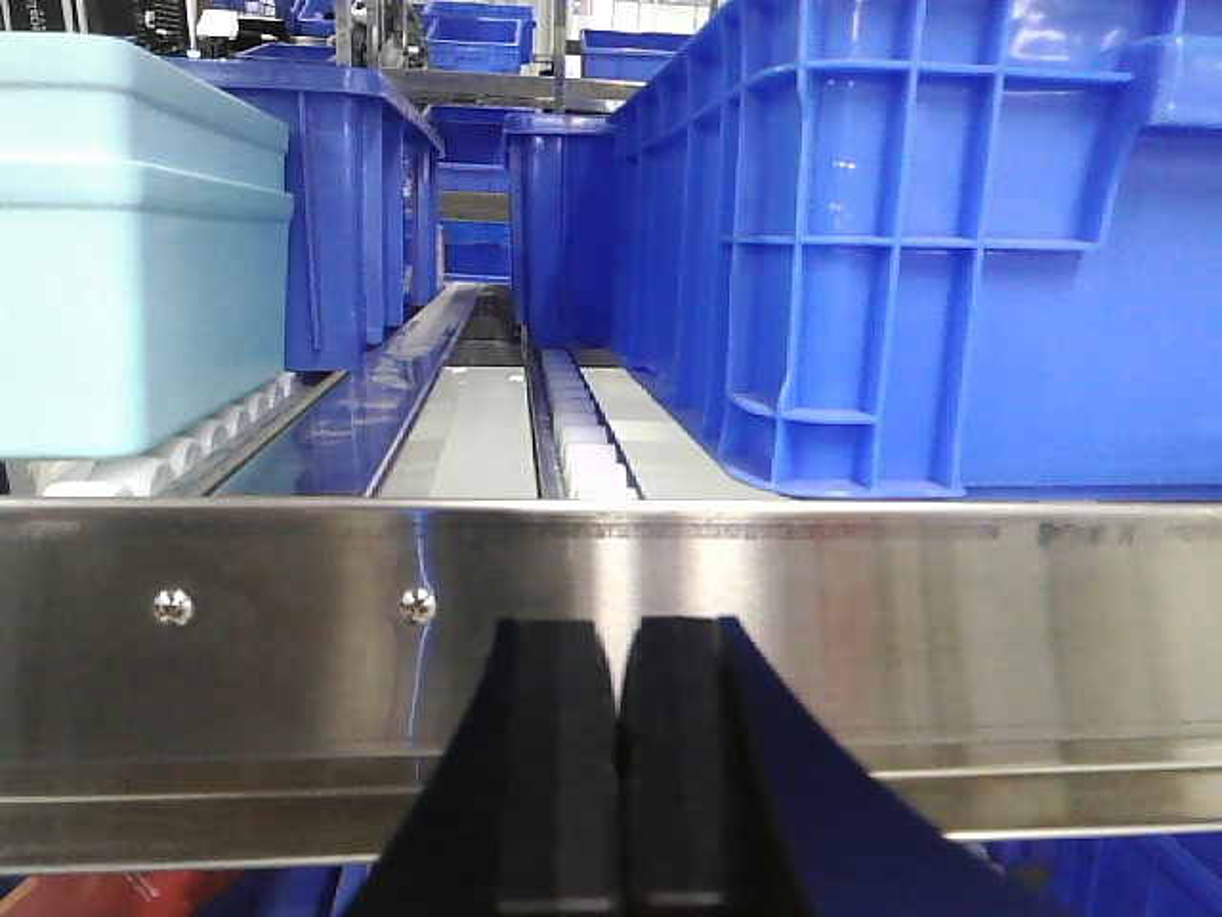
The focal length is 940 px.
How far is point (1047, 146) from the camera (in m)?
0.287
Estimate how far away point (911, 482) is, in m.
0.310
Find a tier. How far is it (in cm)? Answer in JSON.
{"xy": [953, 247], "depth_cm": 28.7}
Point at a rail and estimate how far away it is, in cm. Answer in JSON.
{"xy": [802, 650], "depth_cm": 24.2}
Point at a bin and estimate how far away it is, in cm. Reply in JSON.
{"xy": [134, 258], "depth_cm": 31.9}
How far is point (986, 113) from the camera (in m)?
0.280
